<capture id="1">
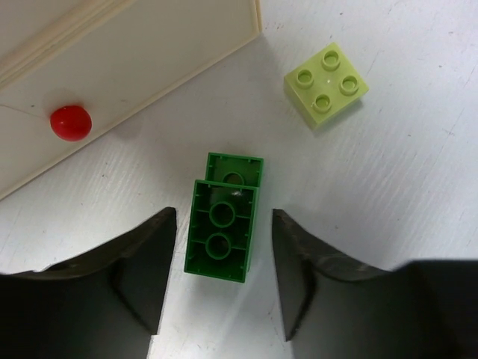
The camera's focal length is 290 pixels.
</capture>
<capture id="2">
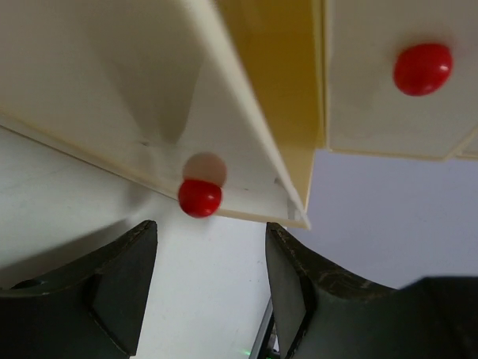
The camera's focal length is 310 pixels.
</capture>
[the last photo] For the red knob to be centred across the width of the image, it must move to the left.
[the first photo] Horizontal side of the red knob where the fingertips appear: right
